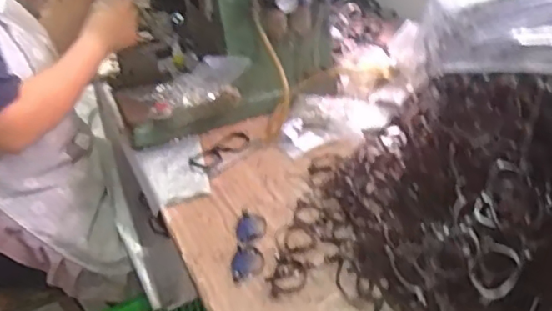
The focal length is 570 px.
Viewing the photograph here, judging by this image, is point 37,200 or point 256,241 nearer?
point 256,241

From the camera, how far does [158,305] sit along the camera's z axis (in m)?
1.371

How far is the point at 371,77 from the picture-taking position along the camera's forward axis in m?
1.509

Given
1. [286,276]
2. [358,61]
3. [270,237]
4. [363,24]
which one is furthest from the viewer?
[363,24]

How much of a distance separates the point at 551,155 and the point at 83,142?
3.785 ft

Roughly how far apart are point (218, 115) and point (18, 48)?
0.442 metres

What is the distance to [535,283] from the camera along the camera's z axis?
0.674 m

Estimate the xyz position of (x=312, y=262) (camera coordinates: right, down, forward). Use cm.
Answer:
(5.5, 16.2, 86.4)

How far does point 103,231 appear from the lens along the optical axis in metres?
1.410

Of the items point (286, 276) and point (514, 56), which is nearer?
point (514, 56)

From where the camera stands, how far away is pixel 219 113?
1325mm

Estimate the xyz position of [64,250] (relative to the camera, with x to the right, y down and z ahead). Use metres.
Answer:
(-0.492, 0.221, 1.355)

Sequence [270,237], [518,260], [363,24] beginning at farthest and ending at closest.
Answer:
1. [363,24]
2. [270,237]
3. [518,260]

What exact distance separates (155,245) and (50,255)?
0.806 ft

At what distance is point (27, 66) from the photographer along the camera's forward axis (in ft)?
4.078

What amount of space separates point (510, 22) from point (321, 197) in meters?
0.464

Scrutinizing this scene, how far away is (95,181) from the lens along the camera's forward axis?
1.456 meters

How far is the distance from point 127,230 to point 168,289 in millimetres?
178

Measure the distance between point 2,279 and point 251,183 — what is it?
2.457ft

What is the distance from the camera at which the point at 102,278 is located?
1405mm

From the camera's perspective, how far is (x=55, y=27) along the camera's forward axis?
1511 millimetres

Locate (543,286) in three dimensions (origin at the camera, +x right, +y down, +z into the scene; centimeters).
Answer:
(32.3, 15.8, 67.2)

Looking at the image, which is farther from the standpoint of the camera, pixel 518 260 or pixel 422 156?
pixel 422 156
